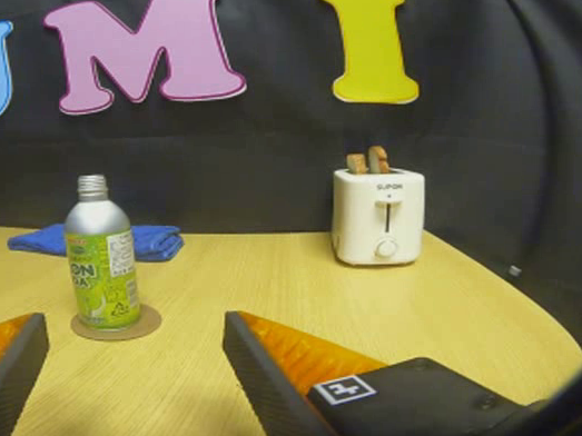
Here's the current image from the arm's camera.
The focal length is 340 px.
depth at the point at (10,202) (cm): 57
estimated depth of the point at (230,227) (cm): 67
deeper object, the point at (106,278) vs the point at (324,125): point at (324,125)
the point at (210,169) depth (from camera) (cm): 62
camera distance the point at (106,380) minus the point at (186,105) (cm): -35
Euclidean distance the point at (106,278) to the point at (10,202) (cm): 56
